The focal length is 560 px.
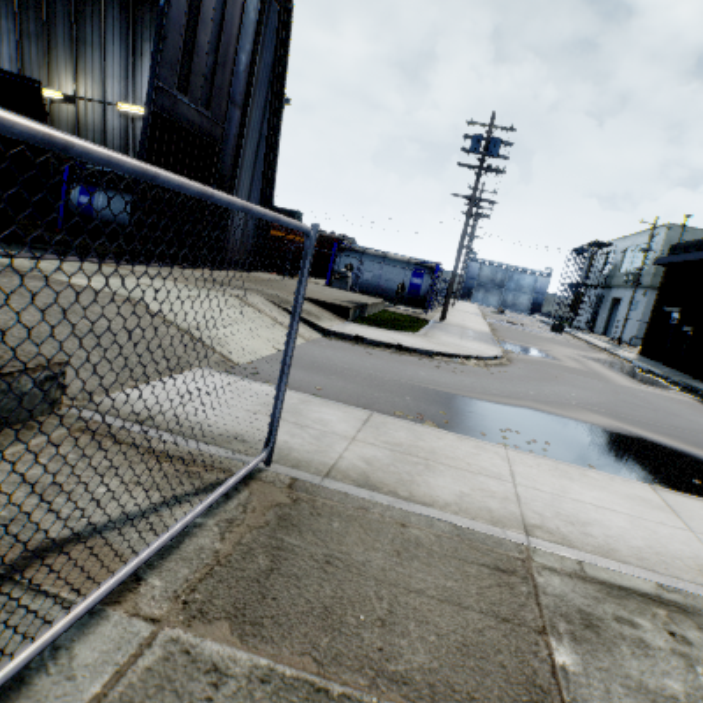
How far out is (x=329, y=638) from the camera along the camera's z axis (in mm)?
2996

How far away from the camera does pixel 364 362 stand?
12.8 meters

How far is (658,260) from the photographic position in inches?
1294

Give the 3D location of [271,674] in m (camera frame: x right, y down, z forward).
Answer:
(-0.38, 1.55, 2.66)

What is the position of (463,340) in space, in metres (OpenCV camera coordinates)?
(4.15, -0.38, 20.92)

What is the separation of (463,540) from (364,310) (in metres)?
17.1

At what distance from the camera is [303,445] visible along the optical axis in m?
5.89

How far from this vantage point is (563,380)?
17.3 m

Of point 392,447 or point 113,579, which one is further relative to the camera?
point 392,447

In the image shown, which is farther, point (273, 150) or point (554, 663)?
point (273, 150)

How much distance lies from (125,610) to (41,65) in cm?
3060

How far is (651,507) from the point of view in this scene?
637 centimetres

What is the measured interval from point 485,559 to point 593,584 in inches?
32.8

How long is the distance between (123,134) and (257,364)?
21258 millimetres

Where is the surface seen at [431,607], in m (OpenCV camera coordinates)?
(0.50, 1.61, 3.49)

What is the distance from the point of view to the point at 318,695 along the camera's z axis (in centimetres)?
259

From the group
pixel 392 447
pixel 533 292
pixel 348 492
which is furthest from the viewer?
pixel 533 292

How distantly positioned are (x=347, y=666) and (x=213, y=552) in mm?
1185

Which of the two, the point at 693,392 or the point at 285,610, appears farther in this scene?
the point at 693,392

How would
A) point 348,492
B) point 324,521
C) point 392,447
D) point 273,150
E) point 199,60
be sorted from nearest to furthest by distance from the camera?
point 324,521, point 348,492, point 392,447, point 199,60, point 273,150

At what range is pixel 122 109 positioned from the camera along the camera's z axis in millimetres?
25622

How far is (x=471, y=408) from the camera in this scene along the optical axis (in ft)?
34.3

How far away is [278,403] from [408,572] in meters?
1.86
